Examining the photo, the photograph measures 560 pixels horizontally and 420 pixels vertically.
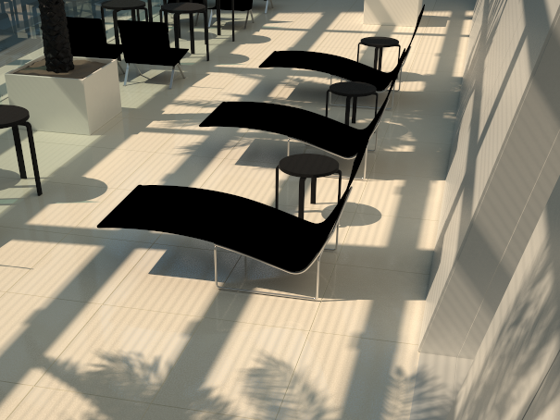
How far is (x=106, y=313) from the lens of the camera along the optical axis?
6.13m

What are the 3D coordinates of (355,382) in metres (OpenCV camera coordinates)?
(0.51, 1.14, 5.31)

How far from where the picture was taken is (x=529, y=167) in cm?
502

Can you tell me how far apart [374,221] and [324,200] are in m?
0.68

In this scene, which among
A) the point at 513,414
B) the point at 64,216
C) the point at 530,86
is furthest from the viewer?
the point at 64,216

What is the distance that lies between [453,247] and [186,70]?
312 inches

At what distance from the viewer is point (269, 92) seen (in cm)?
1182

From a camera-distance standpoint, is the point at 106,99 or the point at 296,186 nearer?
the point at 296,186

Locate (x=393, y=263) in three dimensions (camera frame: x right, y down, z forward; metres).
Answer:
(0.98, 0.46, 6.97)

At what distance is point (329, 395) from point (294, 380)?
0.28 meters

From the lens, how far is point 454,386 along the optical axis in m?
5.29

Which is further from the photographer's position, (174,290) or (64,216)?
(64,216)

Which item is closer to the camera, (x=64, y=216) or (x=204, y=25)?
(x=64, y=216)

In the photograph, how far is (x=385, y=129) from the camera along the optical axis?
10.3 meters

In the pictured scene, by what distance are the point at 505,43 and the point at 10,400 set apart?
4.92 meters

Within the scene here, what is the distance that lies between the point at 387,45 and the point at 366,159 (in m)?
4.00

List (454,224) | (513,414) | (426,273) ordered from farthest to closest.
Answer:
(426,273)
(454,224)
(513,414)

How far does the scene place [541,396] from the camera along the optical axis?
7.11ft

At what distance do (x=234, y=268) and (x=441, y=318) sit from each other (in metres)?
2.01

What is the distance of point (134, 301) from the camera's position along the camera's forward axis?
6.30 meters

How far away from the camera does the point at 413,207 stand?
8090 millimetres

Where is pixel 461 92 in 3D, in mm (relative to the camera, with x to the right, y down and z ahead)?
(2471, -1561, 11558)

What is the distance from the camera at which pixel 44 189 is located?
8.42m
